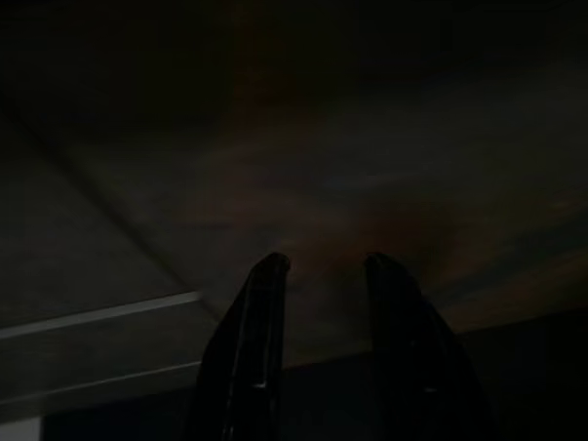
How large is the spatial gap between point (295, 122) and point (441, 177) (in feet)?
0.21

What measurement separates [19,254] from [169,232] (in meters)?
0.06

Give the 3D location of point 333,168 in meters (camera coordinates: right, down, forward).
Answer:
(0.016, -0.021, 0.160)

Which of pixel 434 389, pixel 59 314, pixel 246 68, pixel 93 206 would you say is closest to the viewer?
pixel 434 389

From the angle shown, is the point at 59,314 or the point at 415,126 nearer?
the point at 415,126

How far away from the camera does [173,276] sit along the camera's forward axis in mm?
213

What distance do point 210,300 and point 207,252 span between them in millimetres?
54

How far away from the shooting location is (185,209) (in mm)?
174

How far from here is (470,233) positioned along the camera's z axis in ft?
0.70

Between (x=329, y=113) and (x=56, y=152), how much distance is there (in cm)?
9.2

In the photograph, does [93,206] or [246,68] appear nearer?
[246,68]

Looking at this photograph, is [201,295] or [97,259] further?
[201,295]

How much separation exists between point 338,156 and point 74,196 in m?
0.10

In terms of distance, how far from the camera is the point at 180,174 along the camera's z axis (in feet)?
0.50

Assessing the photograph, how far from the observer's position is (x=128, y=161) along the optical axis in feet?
0.46

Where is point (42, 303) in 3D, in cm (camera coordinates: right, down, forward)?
(-13.6, 4.5, 21.5)

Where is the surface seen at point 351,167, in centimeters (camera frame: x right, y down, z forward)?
(2.4, -2.2, 16.3)

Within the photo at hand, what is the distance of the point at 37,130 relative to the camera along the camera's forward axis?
122mm

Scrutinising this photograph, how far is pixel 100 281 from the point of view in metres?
0.20

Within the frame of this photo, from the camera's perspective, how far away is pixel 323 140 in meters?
0.14

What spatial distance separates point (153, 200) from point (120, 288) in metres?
0.07

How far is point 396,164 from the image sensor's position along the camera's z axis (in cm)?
15.6

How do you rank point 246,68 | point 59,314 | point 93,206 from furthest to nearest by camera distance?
1. point 59,314
2. point 93,206
3. point 246,68
